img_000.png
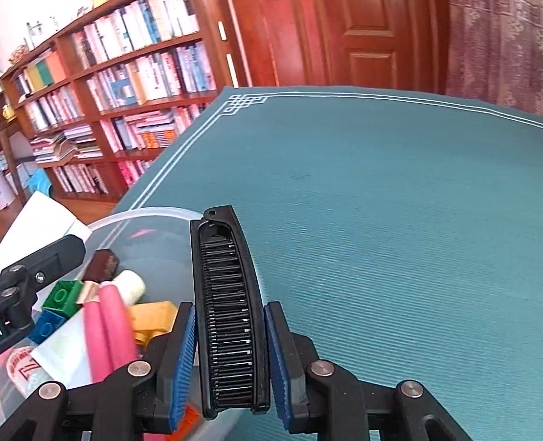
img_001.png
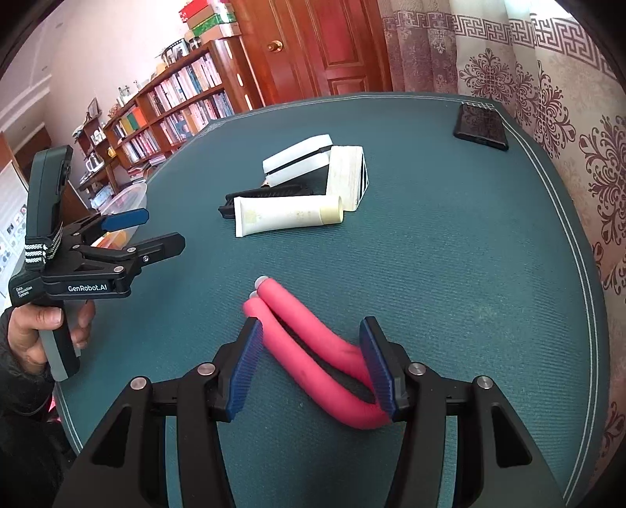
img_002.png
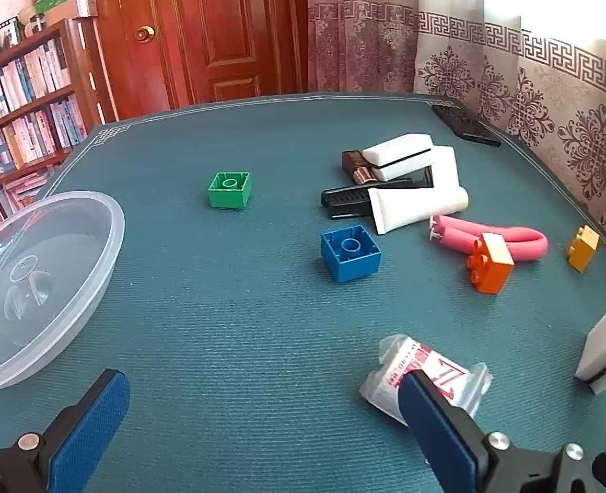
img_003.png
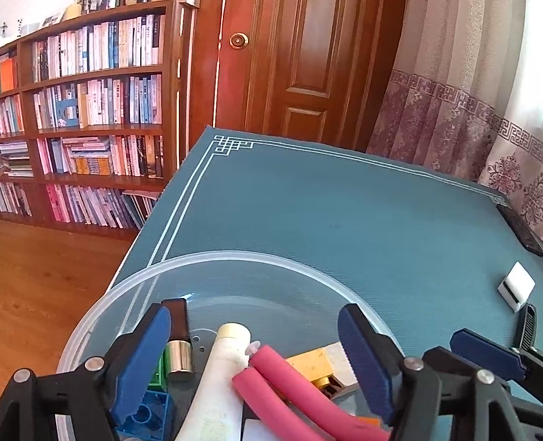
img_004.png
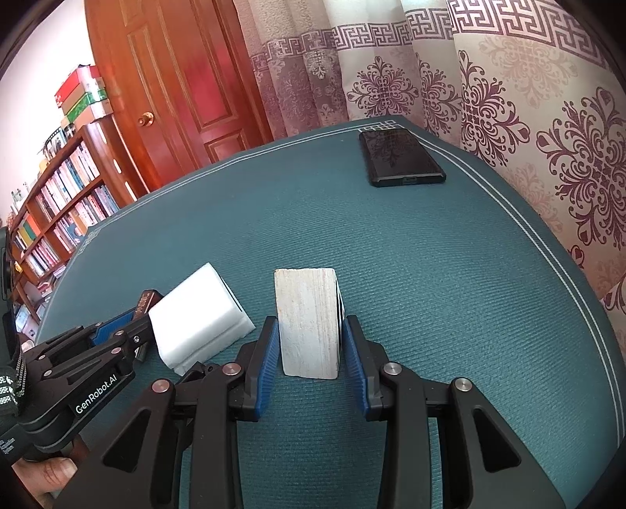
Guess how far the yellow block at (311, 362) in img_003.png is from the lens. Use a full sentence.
The camera sees the yellow block at (311, 362) in img_003.png at a depth of 0.148 meters.

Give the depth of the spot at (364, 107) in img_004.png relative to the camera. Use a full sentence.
The z-distance from the camera to the spot at (364, 107) in img_004.png is 0.369 meters.

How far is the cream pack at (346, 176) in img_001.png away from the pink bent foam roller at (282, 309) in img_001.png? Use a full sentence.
Taking depth into account, the cream pack at (346, 176) in img_001.png and the pink bent foam roller at (282, 309) in img_001.png are 0.124 meters apart.

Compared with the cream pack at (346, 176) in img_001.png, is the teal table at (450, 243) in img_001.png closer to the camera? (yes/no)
yes

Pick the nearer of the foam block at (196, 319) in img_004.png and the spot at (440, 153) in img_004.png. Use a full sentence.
Between the foam block at (196, 319) in img_004.png and the spot at (440, 153) in img_004.png, the one closer to the camera is the foam block at (196, 319) in img_004.png.

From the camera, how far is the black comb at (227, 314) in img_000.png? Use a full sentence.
In camera coordinates, the black comb at (227, 314) in img_000.png has a depth of 0.113 meters.

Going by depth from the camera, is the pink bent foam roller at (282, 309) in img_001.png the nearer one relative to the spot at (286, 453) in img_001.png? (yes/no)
no

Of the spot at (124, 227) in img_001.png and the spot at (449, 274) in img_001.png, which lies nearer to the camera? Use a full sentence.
Of the spot at (449, 274) in img_001.png and the spot at (124, 227) in img_001.png, the one nearer the lens is the spot at (449, 274) in img_001.png.

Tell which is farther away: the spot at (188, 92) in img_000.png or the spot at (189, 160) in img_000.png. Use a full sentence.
From the camera's viewpoint, the farther of the spot at (188, 92) in img_000.png and the spot at (189, 160) in img_000.png is the spot at (188, 92) in img_000.png.

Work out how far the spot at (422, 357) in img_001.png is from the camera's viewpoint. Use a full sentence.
Relative to the camera, the spot at (422, 357) in img_001.png sits at a depth of 0.115 meters.

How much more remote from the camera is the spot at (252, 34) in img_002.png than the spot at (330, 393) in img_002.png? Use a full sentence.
Seen from the camera, the spot at (252, 34) in img_002.png lies further off than the spot at (330, 393) in img_002.png by about 0.857 meters.

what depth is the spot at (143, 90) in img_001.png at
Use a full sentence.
As far as I can tell, the spot at (143, 90) in img_001.png is 0.999 meters from the camera.

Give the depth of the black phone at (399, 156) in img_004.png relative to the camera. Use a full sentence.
Relative to the camera, the black phone at (399, 156) in img_004.png sits at a depth of 0.236 meters.

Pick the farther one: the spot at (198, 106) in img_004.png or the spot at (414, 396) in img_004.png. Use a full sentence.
Of the two, the spot at (198, 106) in img_004.png and the spot at (414, 396) in img_004.png, the farther is the spot at (198, 106) in img_004.png.

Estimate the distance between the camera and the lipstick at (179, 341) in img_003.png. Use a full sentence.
The distance from the camera to the lipstick at (179, 341) in img_003.png is 0.159 meters.

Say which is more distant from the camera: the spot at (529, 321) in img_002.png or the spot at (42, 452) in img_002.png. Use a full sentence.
From the camera's viewpoint, the farther of the spot at (529, 321) in img_002.png and the spot at (42, 452) in img_002.png is the spot at (529, 321) in img_002.png.

